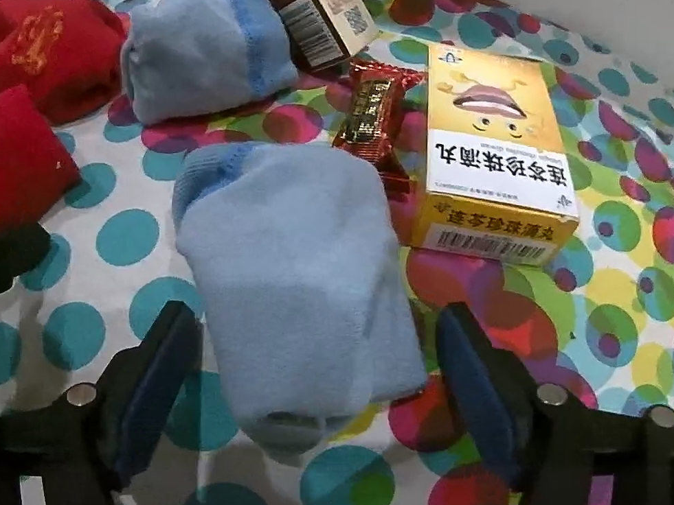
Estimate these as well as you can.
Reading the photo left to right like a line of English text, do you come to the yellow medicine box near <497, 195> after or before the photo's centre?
after
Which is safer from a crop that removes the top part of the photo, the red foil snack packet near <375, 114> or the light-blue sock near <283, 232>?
the light-blue sock
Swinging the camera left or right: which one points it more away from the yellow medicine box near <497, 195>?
left
